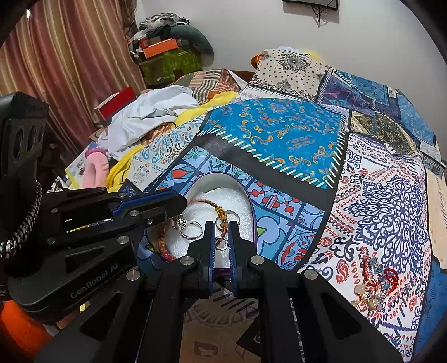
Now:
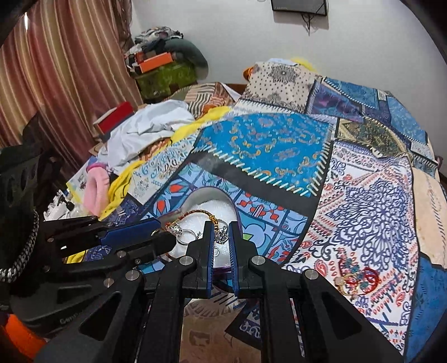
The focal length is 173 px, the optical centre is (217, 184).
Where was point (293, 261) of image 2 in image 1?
[314, 261]
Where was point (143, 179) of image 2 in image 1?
[144, 164]
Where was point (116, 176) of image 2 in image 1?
[116, 161]
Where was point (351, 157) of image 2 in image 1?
[366, 151]
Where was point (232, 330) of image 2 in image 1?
[244, 342]
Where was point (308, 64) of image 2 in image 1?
[317, 56]
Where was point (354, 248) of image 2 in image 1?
[376, 247]
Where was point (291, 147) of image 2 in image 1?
[306, 135]
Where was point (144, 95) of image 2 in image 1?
[147, 81]
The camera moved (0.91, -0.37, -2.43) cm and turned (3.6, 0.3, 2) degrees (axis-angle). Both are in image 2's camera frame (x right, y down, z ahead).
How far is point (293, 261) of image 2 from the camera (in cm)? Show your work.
Same point in image 1: (314, 261)
Lens distortion: too large to triangulate
Estimated depth ≈ 12.7 cm
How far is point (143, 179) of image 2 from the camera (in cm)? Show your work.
Same point in image 1: (144, 164)
Lens distortion: too large to triangulate
Estimated depth ≈ 32.6 cm
